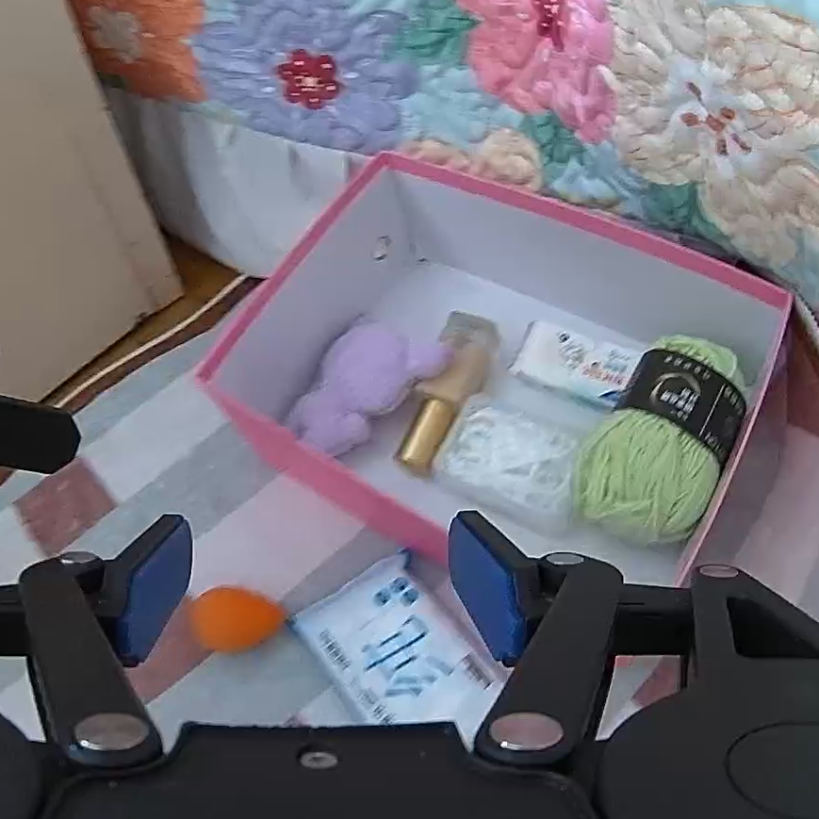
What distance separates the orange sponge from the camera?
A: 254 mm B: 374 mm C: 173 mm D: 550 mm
B
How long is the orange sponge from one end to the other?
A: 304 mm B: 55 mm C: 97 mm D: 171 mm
B
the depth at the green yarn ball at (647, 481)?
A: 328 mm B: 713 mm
A
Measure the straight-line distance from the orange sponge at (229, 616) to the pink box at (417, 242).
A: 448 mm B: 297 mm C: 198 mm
B
